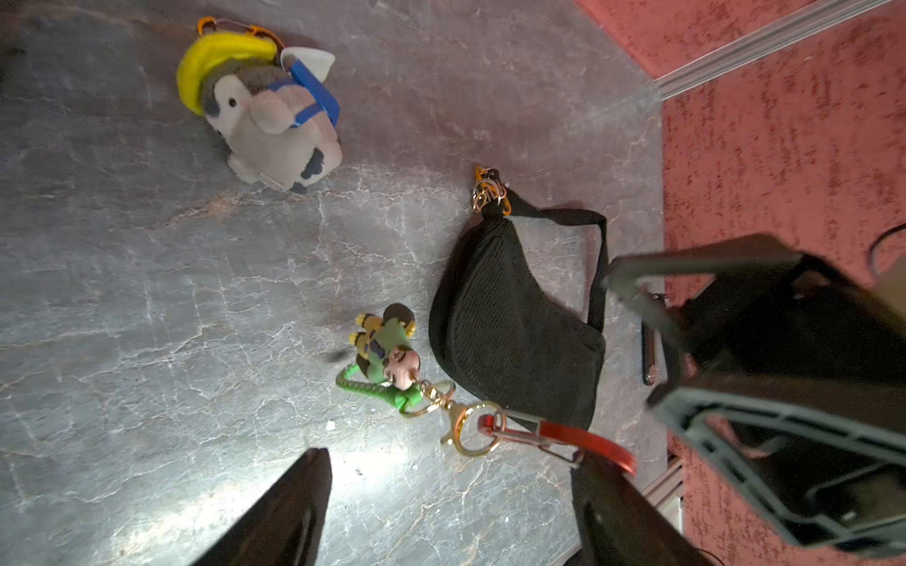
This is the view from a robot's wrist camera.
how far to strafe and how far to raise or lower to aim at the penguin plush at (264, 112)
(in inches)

left: 3.9 in; up: 3.4 in

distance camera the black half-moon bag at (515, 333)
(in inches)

13.1 in

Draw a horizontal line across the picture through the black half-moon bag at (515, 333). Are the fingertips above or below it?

below

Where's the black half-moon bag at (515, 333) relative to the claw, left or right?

right

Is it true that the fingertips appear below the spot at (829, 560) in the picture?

no

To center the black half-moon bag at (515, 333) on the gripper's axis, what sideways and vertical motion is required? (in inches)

right: 2.7 in; down: 4.2 in

